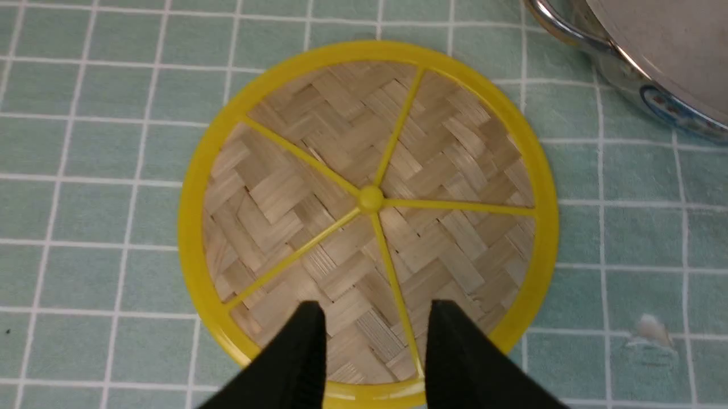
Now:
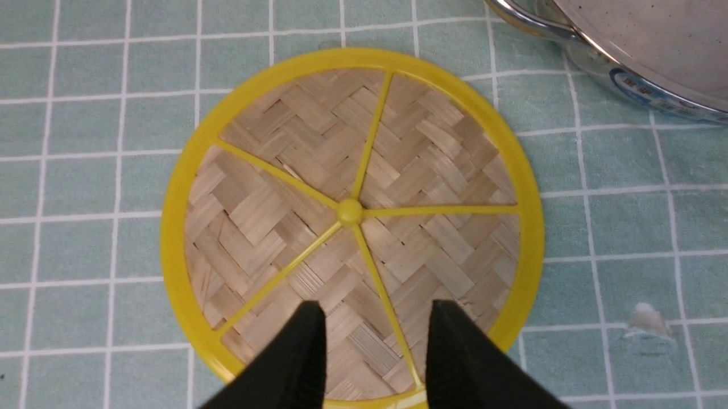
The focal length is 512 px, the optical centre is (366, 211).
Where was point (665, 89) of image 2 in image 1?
[694, 108]
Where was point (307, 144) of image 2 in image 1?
[333, 129]
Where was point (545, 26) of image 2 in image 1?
[582, 37]
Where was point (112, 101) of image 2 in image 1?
[145, 70]
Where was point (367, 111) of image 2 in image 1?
[395, 103]
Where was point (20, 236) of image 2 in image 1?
[39, 194]
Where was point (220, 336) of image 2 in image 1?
[229, 310]
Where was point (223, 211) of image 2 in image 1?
[244, 187]
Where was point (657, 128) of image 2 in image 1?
[679, 147]
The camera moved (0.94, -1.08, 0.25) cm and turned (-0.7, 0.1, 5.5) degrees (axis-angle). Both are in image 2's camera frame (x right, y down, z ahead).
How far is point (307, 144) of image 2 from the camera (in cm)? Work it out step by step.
In image 1: (333, 129)
Lens distortion: small
Corrected for the turn = (333, 129) rotated by (0.7, -0.1, -5.5) degrees = (324, 126)
Shift in y = 126 − 144 = -18 px
Pixels from centre = 126 − 211 = -85 px
Depth = (focal length × move down − pixels from centre × move ahead) ÷ shift = (512 × (-1.08) − (-85) × 0.25) ÷ (-18) = (-552.96 − (-21.25)) ÷ (-18) = -531.71 ÷ (-18) = 29.5 cm
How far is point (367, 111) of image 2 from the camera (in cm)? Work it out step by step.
In image 1: (395, 103)
Lens distortion: small
Corrected for the turn = (395, 103) rotated by (0.7, -0.1, -5.5) degrees = (383, 94)
Shift in y = 94 − 111 = -17 px
Pixels from centre = 94 − 211 = -117 px
Depth = (focal length × move down − pixels from centre × move ahead) ÷ shift = (512 × (-1.08) − (-117) × 0.25) ÷ (-17) = (-552.96 − (-29.25)) ÷ (-17) = -523.71 ÷ (-17) = 30.8 cm
